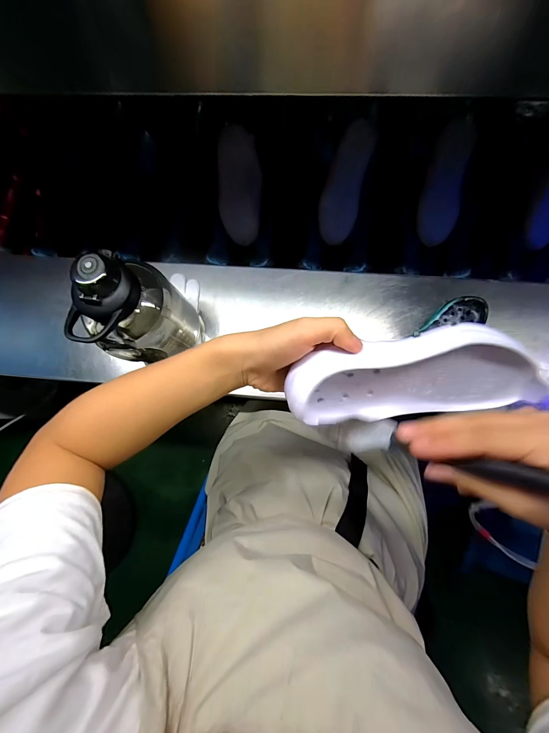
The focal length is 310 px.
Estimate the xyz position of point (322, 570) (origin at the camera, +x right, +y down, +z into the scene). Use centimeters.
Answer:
(4.4, 18.8, 28.1)

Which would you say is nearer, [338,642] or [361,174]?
[338,642]

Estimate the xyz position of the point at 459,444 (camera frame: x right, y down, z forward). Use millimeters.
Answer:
(111, 47, 184)

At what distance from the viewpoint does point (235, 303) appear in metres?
0.556

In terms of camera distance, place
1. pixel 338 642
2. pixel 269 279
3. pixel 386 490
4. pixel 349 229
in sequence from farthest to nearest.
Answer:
pixel 349 229, pixel 269 279, pixel 386 490, pixel 338 642

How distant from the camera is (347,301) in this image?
0.541 meters

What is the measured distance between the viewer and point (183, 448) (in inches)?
44.88

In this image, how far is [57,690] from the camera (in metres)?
0.134

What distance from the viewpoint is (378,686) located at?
0.539 ft

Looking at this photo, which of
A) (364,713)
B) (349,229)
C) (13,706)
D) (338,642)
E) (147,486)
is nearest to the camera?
(13,706)

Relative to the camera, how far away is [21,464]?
0.254 meters

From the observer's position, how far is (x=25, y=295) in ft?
2.089

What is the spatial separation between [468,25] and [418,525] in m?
0.798

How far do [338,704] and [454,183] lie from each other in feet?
2.403

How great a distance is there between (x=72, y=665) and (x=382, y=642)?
175 mm

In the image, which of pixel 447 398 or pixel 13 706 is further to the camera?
pixel 447 398

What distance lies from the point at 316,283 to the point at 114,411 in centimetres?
40.3

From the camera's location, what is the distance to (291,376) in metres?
0.246

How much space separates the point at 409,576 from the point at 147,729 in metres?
0.365

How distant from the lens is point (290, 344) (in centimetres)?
22.8

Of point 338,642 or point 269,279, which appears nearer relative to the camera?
point 338,642

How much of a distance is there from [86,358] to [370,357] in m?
0.516

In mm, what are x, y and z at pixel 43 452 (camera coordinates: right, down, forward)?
(-194, 72, 257)
